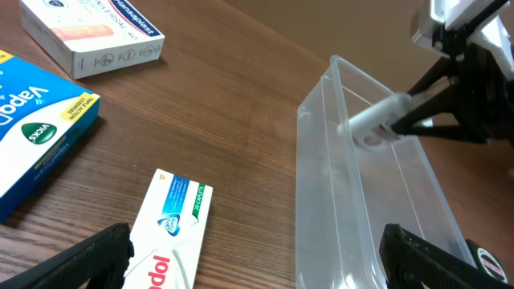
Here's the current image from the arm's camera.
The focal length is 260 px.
1. If you counted objects on each side of the photo's vertical midline, which side's count, left or right, would include the container seen at x=345, y=203?
right
2. Which image half, right or left, should the arm drop a lid in so it shares a side with the white toothpaste box seen at x=166, y=234?
left
